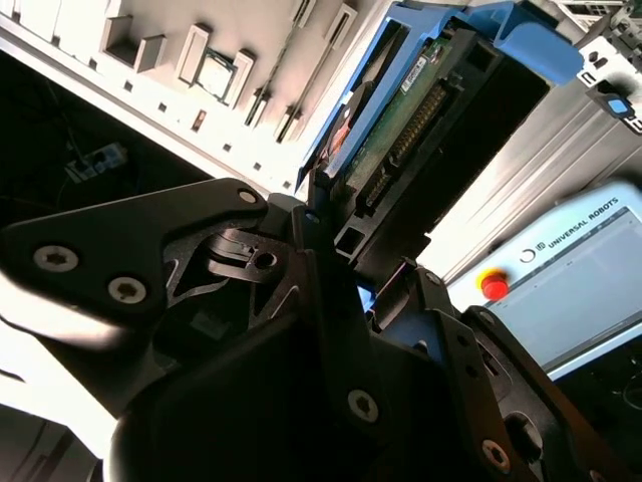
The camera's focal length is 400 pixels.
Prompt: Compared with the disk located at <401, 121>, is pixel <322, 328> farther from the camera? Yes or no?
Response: No

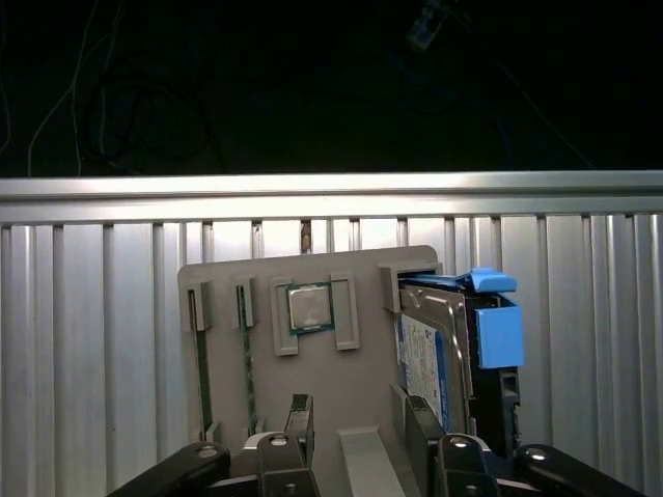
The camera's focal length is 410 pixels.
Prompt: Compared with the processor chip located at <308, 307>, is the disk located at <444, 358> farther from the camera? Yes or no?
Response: No

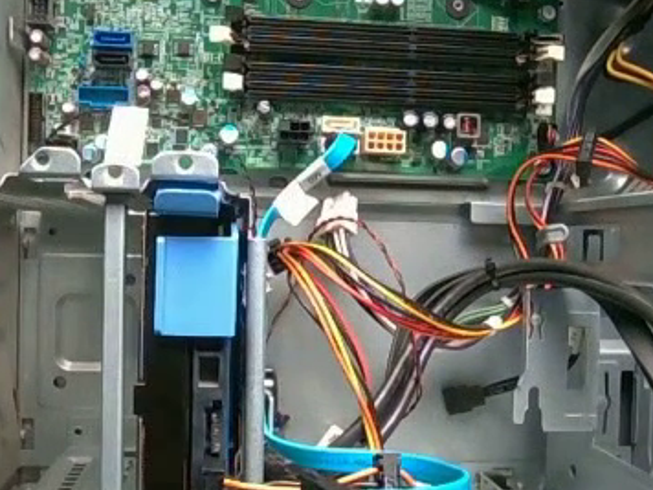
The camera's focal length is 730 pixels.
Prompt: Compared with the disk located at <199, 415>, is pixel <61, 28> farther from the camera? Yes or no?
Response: Yes

